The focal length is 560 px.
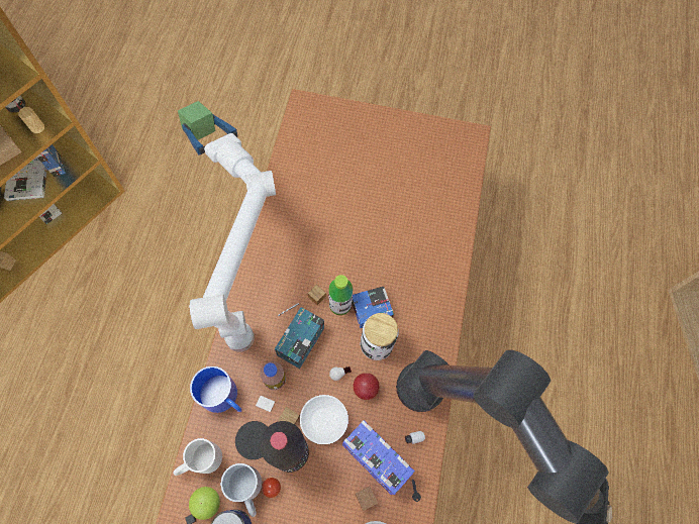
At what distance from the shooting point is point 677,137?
243.0 centimetres

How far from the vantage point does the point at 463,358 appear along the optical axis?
203.2cm

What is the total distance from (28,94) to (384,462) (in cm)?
163.8

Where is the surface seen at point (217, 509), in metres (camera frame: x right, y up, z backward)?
(-0.290, -0.544, -1.230)

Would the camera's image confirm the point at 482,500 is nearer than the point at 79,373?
Yes

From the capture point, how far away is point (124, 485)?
1835 mm

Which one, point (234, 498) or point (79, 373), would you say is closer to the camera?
point (234, 498)

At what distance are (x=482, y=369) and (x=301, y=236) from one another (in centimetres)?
67.7

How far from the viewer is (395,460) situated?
4.029 ft

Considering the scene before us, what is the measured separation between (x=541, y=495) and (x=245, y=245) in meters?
0.684

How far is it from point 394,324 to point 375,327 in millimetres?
45

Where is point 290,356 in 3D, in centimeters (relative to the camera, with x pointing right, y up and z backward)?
(-13.9, -22.3, -132.4)

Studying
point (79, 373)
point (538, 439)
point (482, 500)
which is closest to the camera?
point (538, 439)

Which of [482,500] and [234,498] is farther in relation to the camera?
[482,500]

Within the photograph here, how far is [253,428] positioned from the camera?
132.8 cm

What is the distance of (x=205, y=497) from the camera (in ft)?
3.987

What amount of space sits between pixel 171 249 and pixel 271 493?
119.3 cm

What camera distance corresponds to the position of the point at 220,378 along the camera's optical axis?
1371 millimetres

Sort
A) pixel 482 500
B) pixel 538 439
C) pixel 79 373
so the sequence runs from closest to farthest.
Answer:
pixel 538 439
pixel 482 500
pixel 79 373

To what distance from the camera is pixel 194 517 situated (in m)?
1.244

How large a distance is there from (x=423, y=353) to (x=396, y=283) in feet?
0.844

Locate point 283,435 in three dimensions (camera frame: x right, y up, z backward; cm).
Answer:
(-12.2, -31.9, -103.0)

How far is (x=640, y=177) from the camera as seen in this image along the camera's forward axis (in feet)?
7.706
